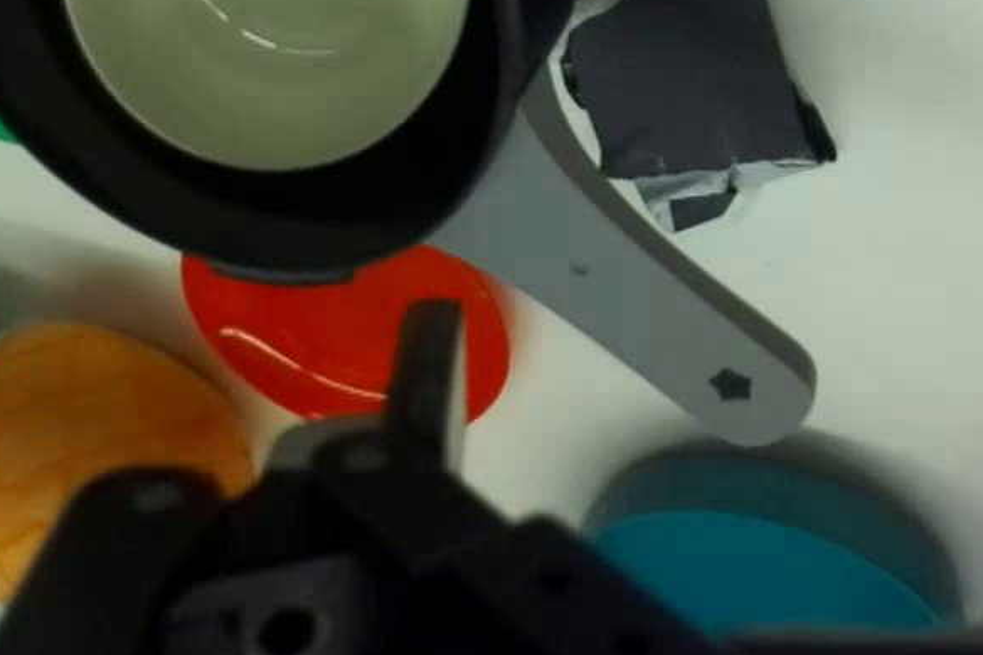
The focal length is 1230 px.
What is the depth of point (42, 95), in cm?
24.0
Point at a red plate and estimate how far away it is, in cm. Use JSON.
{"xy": [302, 339], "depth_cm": 35.4}
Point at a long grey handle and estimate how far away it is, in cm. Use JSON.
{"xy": [541, 229], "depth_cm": 21.3}
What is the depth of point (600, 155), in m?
0.293
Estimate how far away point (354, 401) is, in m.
0.362
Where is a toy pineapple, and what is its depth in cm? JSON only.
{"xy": [47, 406], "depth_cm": 34.3}
